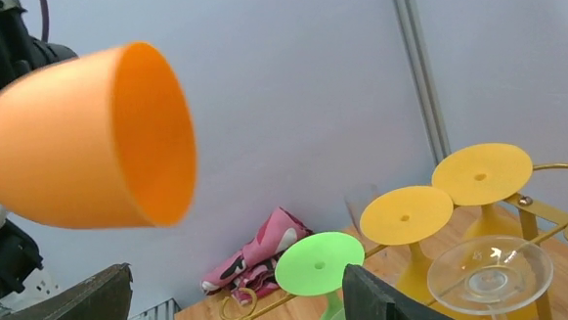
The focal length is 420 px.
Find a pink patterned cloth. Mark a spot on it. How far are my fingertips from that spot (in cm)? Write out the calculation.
Where the fingertips would meet: pixel (235, 273), depth ≈ 14.9 cm
Pink patterned cloth: pixel (245, 271), depth ≈ 90.7 cm
Forward = object depth - fingertip depth = 90.7 - 14.9 = 75.8 cm
Right of the fingertips ≈ -0.8 cm
Down from the fingertips ≈ 9.6 cm
Distance = √(forward² + right² + down²) = √(75.8² + (-0.8)² + 9.6²) = 76.4 cm
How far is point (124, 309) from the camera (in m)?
0.145
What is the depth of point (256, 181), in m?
0.934
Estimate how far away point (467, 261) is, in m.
0.271
